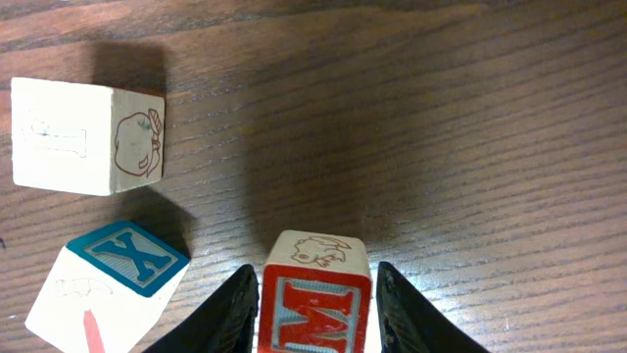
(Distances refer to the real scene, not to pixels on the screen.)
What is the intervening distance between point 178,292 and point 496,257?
0.118 meters

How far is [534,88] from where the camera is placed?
0.336 ft

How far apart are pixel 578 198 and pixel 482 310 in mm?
50

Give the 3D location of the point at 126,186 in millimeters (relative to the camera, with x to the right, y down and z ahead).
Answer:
(-56, 4, 96)

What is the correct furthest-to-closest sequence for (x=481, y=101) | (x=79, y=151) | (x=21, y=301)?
(x=21, y=301) → (x=481, y=101) → (x=79, y=151)

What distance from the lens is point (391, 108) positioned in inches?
4.22

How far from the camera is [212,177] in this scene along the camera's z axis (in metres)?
0.116

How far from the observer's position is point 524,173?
0.106m

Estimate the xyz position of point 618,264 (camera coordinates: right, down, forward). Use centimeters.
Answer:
(10.4, 3.0, 10.7)

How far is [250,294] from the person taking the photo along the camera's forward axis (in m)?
0.086

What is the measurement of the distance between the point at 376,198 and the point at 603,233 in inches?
3.03

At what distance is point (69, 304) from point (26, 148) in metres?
0.047

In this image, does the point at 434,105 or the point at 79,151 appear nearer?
the point at 79,151

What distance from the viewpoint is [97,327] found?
95mm

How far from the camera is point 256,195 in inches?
4.54

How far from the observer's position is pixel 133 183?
0.325 ft
